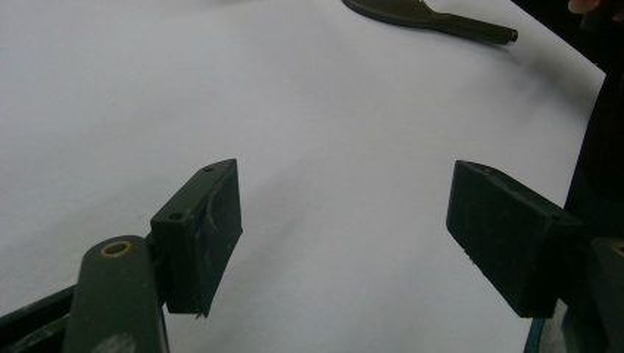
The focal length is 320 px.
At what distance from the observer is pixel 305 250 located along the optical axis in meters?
0.161

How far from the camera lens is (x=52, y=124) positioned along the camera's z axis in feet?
0.492

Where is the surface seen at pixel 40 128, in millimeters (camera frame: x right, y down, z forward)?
(-126, -22, 147)

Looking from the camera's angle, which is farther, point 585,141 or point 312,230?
point 585,141

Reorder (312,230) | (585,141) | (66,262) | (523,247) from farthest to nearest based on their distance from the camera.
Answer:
(585,141) → (312,230) → (66,262) → (523,247)

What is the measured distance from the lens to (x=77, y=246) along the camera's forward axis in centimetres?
12.8

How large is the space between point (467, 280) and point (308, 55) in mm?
190

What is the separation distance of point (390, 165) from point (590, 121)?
294 millimetres

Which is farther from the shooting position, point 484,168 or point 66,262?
point 66,262

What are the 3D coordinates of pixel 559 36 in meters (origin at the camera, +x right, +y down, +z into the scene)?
(0.361, -0.206, 0.462)

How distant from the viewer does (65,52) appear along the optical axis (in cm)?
17.3

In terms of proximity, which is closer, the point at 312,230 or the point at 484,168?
the point at 484,168

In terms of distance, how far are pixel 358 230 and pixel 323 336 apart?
0.059 m

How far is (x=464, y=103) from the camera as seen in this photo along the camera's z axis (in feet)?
0.940

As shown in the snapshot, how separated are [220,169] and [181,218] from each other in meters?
0.027

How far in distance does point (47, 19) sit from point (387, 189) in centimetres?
22.1

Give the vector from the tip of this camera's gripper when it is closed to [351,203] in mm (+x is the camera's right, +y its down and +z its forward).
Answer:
(13, 14, 75)

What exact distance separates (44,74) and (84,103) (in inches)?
1.03

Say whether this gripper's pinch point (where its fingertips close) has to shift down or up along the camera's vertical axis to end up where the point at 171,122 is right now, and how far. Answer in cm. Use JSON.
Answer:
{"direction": "up", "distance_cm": 3.1}

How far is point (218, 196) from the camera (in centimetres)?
8.4

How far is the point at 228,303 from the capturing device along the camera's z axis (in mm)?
137

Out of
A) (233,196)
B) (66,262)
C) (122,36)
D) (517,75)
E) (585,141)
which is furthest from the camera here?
(517,75)

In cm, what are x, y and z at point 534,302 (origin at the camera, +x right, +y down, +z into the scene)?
(5.3, 3.0, 7.5)

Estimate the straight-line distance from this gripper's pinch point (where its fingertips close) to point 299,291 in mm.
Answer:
67

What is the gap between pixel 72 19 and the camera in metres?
0.186

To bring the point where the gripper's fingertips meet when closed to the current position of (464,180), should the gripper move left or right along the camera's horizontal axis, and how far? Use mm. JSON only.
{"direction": "right", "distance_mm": 36}

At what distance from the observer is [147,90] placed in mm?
178
